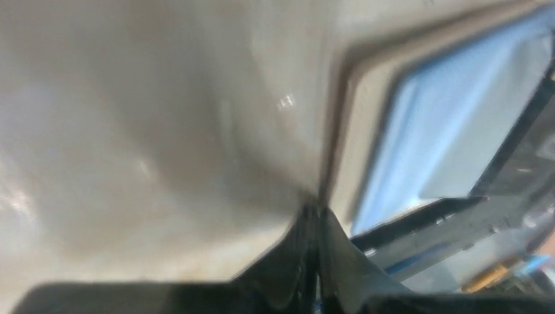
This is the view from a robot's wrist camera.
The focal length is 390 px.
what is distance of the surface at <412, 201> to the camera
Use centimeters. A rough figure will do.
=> approximately 17 centimeters
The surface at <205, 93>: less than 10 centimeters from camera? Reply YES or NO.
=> YES
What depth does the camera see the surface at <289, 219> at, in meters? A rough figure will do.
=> approximately 0.15 meters
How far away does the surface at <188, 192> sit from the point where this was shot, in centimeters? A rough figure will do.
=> approximately 11 centimeters
